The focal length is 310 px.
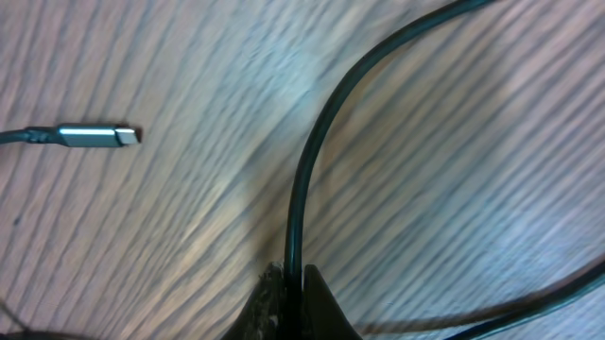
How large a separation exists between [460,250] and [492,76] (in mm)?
68

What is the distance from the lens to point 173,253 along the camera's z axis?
14.2 centimetres

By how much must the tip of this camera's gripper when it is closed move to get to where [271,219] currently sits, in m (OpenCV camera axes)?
(-0.012, -0.013, 0.037)

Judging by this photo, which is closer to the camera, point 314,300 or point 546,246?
point 314,300

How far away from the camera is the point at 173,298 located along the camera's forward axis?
147mm

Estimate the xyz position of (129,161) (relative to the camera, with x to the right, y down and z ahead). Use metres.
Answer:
(-0.076, -0.003, 0.136)

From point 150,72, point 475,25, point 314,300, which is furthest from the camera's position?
point 150,72

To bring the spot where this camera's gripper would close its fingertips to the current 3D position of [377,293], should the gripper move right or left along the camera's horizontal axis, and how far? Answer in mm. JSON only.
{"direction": "right", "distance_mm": 34}

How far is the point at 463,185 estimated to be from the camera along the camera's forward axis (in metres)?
0.117

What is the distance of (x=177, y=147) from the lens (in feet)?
0.431

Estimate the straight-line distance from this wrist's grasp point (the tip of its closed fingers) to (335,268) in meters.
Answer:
0.041

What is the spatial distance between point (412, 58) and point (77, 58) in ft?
0.452

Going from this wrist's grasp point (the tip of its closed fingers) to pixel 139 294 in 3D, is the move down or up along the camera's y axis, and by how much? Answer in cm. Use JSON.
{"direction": "down", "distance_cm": 2.7}

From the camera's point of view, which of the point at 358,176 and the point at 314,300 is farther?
the point at 358,176

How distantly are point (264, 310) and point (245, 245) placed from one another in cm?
7.3

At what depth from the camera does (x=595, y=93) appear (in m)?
0.105

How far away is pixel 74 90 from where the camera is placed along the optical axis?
0.133 m

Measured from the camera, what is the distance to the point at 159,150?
133mm

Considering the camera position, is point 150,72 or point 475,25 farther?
point 150,72

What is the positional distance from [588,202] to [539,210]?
16mm

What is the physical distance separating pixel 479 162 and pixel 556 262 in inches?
1.96

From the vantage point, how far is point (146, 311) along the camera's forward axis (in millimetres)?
151

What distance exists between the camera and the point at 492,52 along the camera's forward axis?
107 mm

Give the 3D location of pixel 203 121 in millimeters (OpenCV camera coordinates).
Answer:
(-40, -20, 127)

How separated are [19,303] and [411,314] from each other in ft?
0.657

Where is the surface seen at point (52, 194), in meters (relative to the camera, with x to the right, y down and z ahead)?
(-0.119, 0.012, 0.146)

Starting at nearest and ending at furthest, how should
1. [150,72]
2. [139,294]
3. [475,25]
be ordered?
[475,25], [150,72], [139,294]
